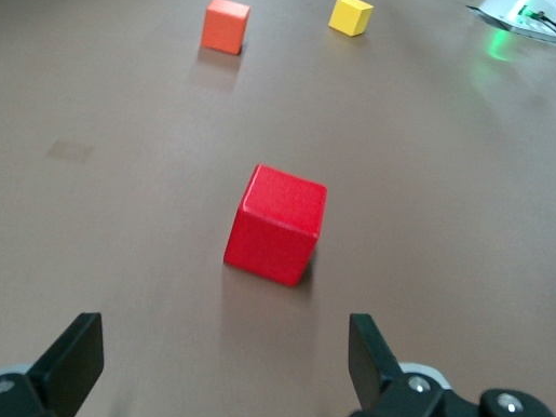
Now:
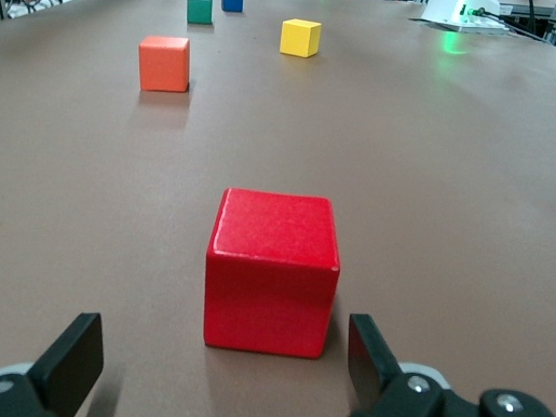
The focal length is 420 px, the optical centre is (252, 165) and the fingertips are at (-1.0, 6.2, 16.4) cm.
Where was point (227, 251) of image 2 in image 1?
[250, 210]
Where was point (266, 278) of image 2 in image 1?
[271, 231]
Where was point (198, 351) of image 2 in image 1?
[218, 265]
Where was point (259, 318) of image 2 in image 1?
[262, 253]
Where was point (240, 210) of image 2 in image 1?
[264, 182]
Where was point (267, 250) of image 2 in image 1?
[276, 214]
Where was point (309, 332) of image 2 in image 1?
[292, 268]
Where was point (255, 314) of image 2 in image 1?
[259, 251]
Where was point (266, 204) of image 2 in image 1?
[282, 182]
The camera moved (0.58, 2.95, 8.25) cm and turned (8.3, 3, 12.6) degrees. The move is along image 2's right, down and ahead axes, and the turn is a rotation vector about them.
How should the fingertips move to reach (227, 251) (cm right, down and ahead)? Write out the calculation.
In image 1: (250, 210)
Lens distortion: small
With the camera's turn undone = (250, 210) rotated by (-8.3, -3, -12.6) degrees = (245, 274)
Parallax in y = 274 − 251 = 23 px
Pixels from centre = 274 − 165 = 109 px
Depth = (focal length × move down − pixels from centre × move ahead) ÷ parallax = (420 × 2.95 − 109 × 8.25) ÷ 23 = (1239 − 899.25) ÷ 23 = 339.75 ÷ 23 = 14.8 cm
Right of the camera = (x − centre x) × depth ÷ focal length = (227 − 252) × 14.8 ÷ 420 = -0.9 cm
Down from the camera = (y − centre y) × depth ÷ focal length = (251 − 165) × 14.8 ÷ 420 = 3.0 cm
From the fingertips = (right, down, depth) − fingertips = (-0.9, 3.0, 14.8) − (-1.0, 6.2, 16.4) = (0.1, -3.2, -1.6) cm
Between the fingers? no
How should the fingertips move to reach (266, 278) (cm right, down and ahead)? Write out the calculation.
In image 1: (271, 231)
Lens distortion: small
With the camera's turn undone = (271, 231) rotated by (-8.3, -3, -12.6) degrees = (271, 291)
Parallax in y = 291 − 278 = 13 px
Pixels from centre = 291 − 165 = 126 px
Depth = (focal length × move down − pixels from centre × move ahead) ÷ parallax = (420 × 2.95 − 126 × 8.25) ÷ 13 = (1239 − 1039.5) ÷ 13 = 199.5 ÷ 13 = 15.3 cm
Right of the camera = (x − centre x) × depth ÷ focal length = (266 − 252) × 15.3 ÷ 420 = 0.5 cm
Down from the camera = (y − centre y) × depth ÷ focal length = (278 − 165) × 15.3 ÷ 420 = 4.1 cm
From the fingertips = (right, down, depth) − fingertips = (0.5, 4.1, 15.3) − (-1.0, 6.2, 16.4) = (1.5, -2.1, -1.1) cm
Between the fingers? no
